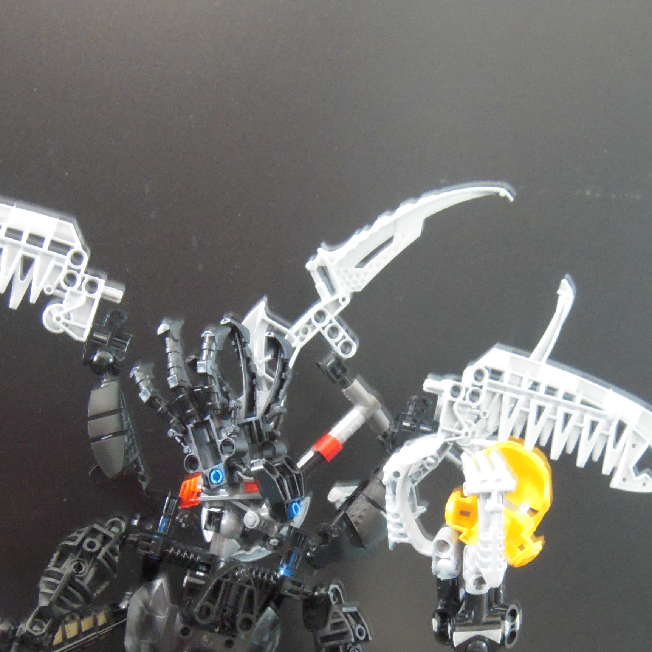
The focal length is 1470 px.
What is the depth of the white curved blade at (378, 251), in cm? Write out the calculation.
Endpoints: (291, 362), (474, 182)
Physical size ~ 9.8 cm
Apparent size = sqrt((474 - 291)**2 + (362 - 182)**2) = 257 px
Distance from the camera = focal length * physical size / apparent size = 1470 * 9.8 / 257 = 56.1 cm
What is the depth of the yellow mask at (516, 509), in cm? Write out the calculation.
Endpoints: (511, 440), (512, 565)
Physical size ~ 4.9 cm
Apparent size = sqrt((512 - 511)**2 + (565 - 440)**2) = 125 px
Distance from the camera = focal length * physical size / apparent size = 1470 * 4.9 / 125 = 57.6 cm
